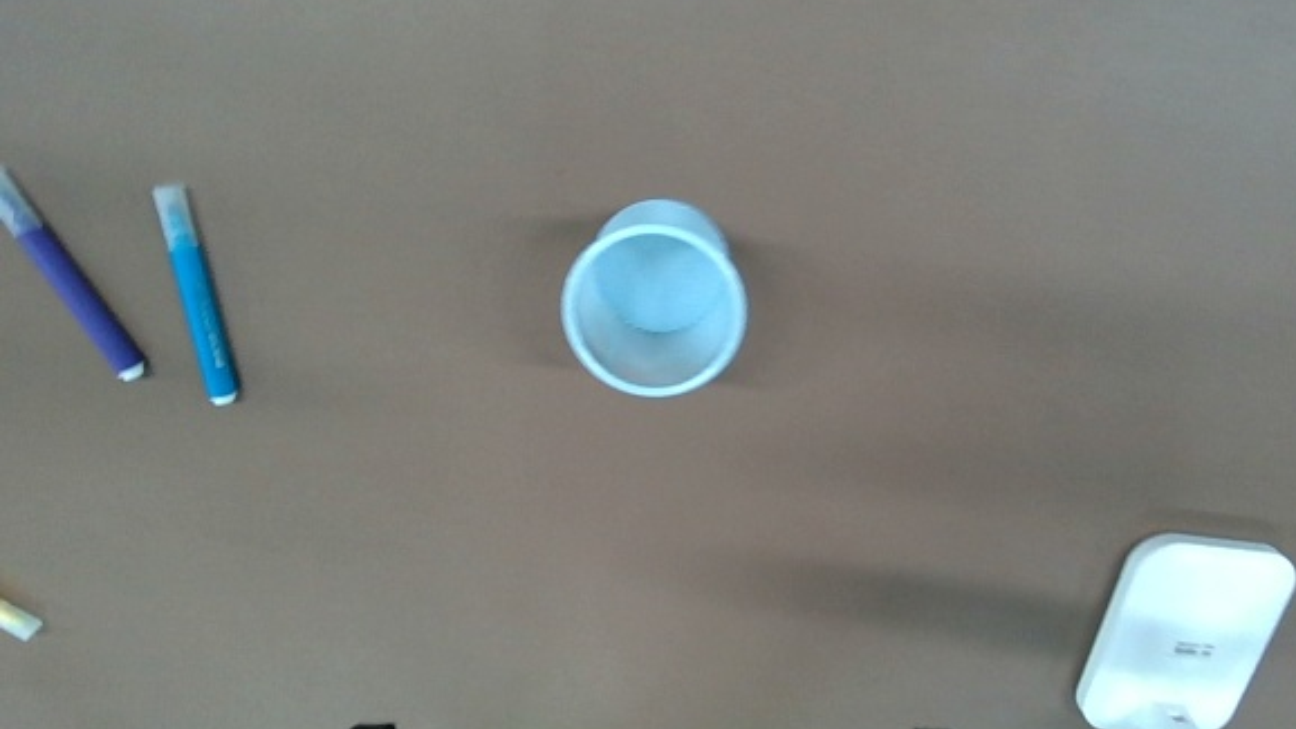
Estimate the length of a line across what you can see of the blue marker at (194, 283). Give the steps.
Actual span ≈ 13.1 cm
Edge pixels: (168, 186), (227, 403)
Apparent span = √((227 − 168)² + (403 − 186)²) = 225 px
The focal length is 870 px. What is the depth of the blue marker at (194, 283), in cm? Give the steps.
Depth = focal length × actual span / apparent span = 870 × 13.1 / 225 = 50.7 cm
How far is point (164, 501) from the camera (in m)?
0.580
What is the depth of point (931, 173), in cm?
50.4
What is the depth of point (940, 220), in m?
0.515
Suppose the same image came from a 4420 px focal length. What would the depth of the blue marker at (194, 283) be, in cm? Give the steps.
Depth = focal length × actual span / apparent span = 4420 × 13.1 / 225 = 257.3 cm
